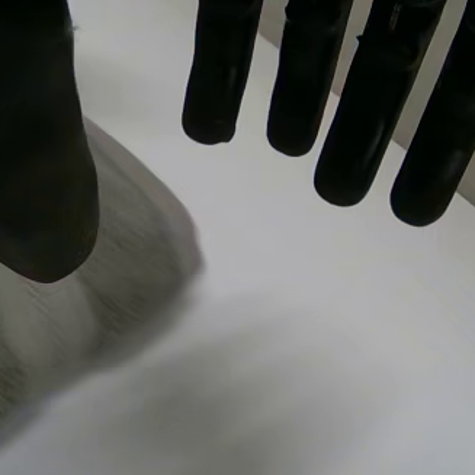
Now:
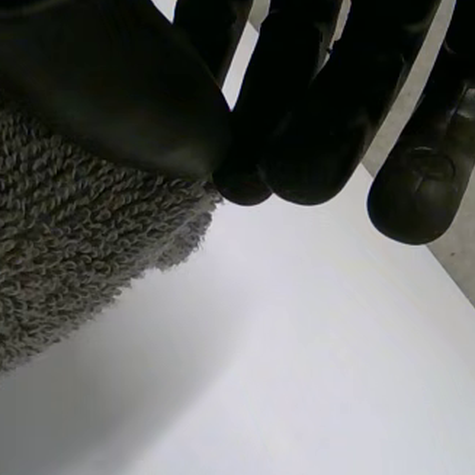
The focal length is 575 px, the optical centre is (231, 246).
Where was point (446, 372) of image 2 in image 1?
out of view
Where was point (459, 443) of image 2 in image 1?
out of view
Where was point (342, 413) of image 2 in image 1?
out of view
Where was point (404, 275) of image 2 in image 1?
out of view
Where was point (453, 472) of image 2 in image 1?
out of view
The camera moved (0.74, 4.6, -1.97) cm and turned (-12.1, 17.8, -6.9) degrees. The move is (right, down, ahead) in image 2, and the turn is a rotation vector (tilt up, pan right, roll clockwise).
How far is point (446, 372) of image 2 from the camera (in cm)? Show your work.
Same point in image 1: out of view, so can't triangulate
Depth by eye ~ 48.3 cm
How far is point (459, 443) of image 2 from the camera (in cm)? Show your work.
Same point in image 1: out of view, so can't triangulate
Depth by eye ~ 41.8 cm
